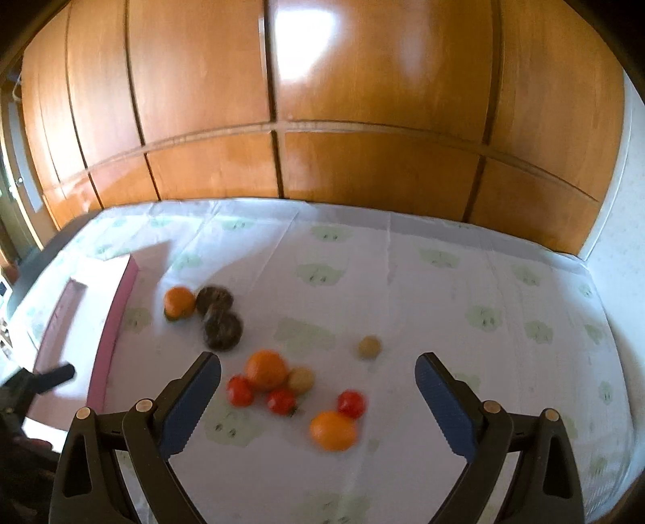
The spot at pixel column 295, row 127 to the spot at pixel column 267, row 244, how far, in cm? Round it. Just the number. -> 23
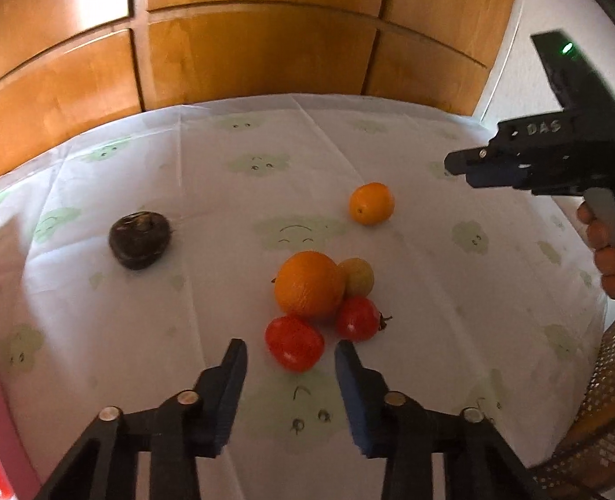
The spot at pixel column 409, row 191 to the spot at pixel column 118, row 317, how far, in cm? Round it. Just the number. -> 28
